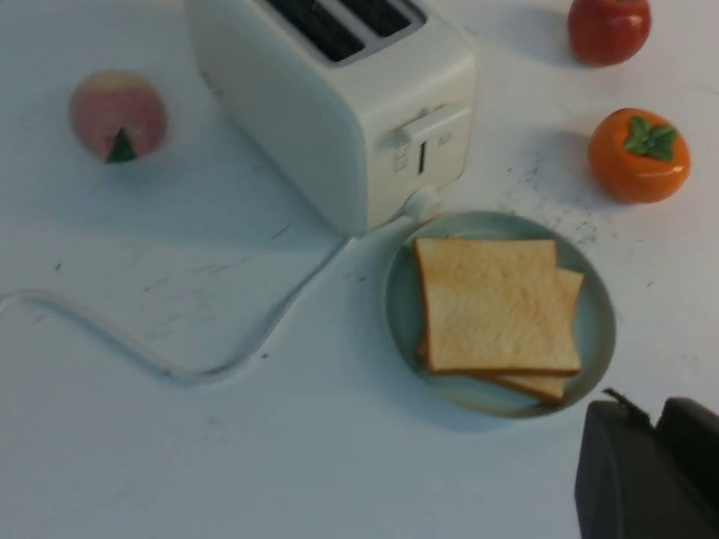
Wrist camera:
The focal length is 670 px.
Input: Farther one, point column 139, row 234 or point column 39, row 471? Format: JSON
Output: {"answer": "point column 139, row 234"}
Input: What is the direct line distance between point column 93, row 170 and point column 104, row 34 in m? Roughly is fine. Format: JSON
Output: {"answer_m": 0.16}
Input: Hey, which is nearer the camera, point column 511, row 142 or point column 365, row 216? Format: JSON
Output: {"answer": "point column 365, row 216"}
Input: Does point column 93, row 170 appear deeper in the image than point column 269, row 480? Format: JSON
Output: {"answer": true}
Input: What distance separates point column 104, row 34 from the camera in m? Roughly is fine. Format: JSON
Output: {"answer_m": 0.64}
